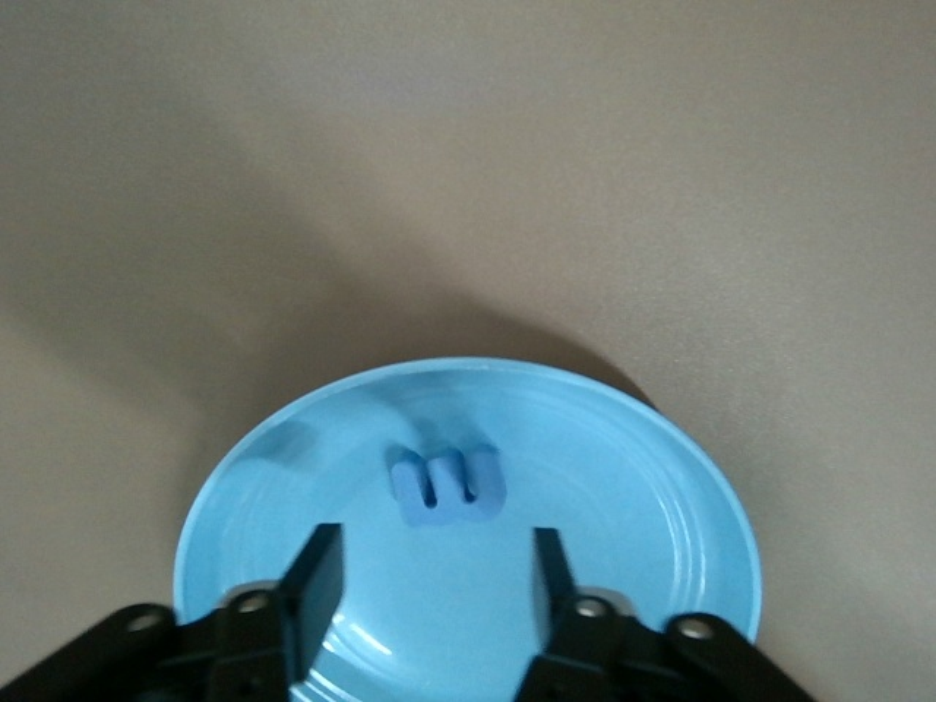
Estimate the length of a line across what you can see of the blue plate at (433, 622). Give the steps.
True span ≈ 17.9 cm
Edge pixels: (183, 530), (750, 530)
Apparent span = 750 − 183 = 567 px
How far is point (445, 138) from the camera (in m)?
0.165
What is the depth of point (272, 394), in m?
0.193
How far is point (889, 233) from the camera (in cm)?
17.3
